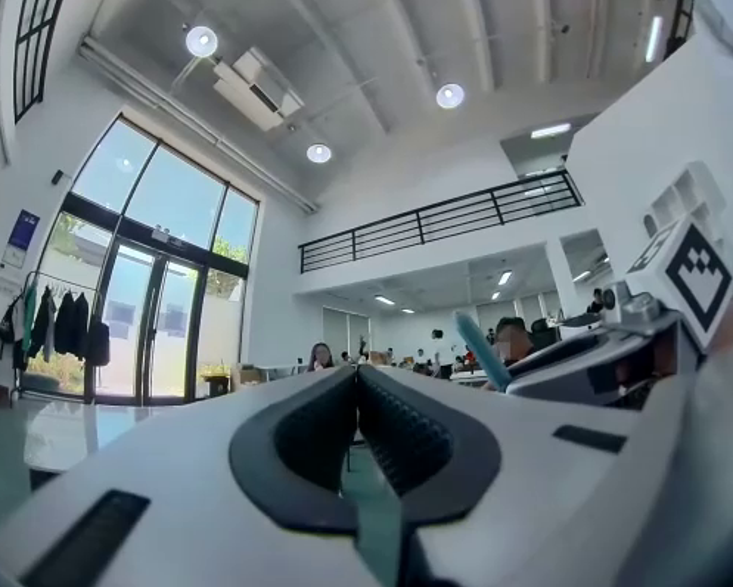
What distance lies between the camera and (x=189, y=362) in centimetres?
301.8

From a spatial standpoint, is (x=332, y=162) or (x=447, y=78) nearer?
(x=447, y=78)

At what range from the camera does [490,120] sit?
372.5 cm

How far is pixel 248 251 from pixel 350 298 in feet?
10.802

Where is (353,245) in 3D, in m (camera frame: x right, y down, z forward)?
(-0.285, -1.033, 4.696)

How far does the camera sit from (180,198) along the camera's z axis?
2975mm

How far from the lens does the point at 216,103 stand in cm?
292.7

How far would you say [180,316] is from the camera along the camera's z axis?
299.3 cm

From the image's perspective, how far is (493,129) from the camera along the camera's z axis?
3.712m

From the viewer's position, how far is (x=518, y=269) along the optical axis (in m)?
4.813

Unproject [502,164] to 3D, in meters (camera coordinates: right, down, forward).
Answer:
(2.771, -2.498, 3.623)

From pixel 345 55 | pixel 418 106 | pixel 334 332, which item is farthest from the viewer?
pixel 334 332

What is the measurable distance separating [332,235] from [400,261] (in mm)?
1834

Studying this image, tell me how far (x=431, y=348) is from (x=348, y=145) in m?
6.799

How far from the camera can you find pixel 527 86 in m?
3.230

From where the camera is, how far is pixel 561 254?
2.958 metres

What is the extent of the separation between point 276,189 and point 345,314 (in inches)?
168.24

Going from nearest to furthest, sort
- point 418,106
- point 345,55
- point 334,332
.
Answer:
point 345,55
point 418,106
point 334,332

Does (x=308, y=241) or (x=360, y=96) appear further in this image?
(x=308, y=241)

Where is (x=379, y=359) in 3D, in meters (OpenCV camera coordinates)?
(0.142, 0.700, 2.352)

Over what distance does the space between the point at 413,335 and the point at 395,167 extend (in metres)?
5.464

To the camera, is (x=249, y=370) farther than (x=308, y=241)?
No

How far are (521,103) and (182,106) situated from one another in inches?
269.94
